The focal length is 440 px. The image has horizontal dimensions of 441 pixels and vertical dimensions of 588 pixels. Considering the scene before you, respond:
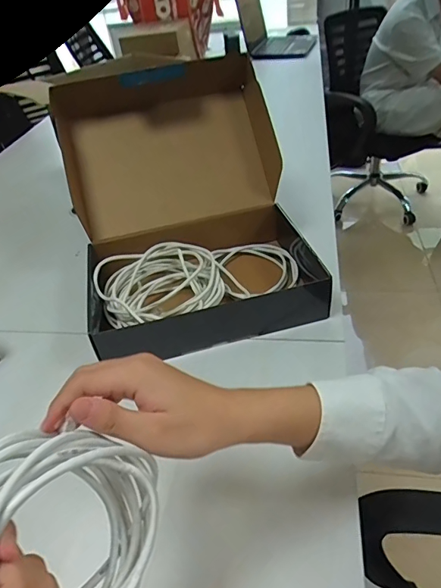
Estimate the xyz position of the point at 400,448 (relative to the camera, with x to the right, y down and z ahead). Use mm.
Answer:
(152, 130, 371)

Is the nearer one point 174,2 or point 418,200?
point 174,2

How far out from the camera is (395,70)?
5.673 feet

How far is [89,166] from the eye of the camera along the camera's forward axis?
0.766m

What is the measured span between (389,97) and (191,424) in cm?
182.4

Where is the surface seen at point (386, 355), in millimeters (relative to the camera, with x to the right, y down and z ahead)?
(759, 282, 2011)

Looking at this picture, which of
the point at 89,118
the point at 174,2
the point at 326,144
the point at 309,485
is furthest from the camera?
the point at 174,2

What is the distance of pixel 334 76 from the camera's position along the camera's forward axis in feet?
8.343

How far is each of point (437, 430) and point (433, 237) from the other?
8.243 ft

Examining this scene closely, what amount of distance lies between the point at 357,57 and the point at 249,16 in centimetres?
66.5

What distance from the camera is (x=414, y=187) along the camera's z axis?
2257 mm

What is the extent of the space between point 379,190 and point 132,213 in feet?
5.607

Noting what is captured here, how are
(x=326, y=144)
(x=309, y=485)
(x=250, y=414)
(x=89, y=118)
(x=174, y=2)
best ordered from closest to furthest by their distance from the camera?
1. (x=250, y=414)
2. (x=309, y=485)
3. (x=89, y=118)
4. (x=326, y=144)
5. (x=174, y=2)

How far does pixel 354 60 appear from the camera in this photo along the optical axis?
225.0 cm

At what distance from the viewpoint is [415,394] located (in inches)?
15.03

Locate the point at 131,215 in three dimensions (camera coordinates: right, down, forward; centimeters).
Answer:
(-15.6, -13.8, 77.4)

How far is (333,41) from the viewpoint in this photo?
2.033 meters

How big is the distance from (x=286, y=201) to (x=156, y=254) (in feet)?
1.584

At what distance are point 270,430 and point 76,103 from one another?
65.0 cm

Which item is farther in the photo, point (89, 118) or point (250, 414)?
point (89, 118)

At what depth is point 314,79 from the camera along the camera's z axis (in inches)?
64.42

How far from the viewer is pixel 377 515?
0.556 m

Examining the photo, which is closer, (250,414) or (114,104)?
(250,414)
